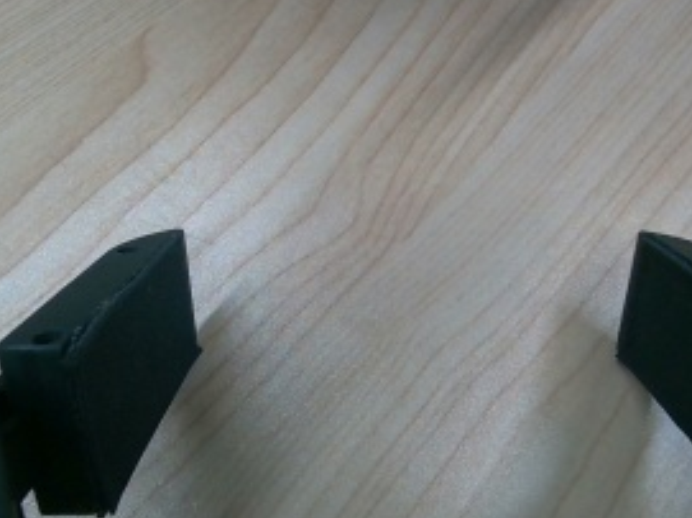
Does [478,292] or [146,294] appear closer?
[146,294]

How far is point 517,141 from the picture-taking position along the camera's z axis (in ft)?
0.40

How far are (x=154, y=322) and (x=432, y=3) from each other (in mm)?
108

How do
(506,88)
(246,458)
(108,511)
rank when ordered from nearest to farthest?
(108,511)
(246,458)
(506,88)

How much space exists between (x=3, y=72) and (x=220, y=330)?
8.7cm

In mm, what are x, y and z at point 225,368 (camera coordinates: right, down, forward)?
(-21, 20, 100)

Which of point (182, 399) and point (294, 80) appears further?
point (294, 80)

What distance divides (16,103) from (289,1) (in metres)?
0.07

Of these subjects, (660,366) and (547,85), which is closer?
(660,366)

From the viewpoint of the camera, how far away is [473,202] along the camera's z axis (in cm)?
11.4

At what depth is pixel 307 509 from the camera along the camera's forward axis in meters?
0.09

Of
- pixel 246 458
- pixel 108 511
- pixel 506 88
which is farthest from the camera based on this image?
pixel 506 88

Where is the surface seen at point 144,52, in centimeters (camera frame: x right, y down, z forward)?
(-4.8, -5.0, 13.5)

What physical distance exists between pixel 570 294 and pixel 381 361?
0.126 ft

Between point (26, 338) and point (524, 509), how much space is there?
7.6 centimetres

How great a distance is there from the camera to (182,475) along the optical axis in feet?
0.30

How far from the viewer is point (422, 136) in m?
0.12

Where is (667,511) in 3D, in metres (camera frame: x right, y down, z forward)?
(0.052, 0.041, 0.087)

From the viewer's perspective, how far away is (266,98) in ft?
0.42

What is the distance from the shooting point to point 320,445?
94mm

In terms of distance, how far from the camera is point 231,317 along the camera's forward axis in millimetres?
104

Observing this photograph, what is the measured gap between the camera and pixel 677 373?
0.251ft
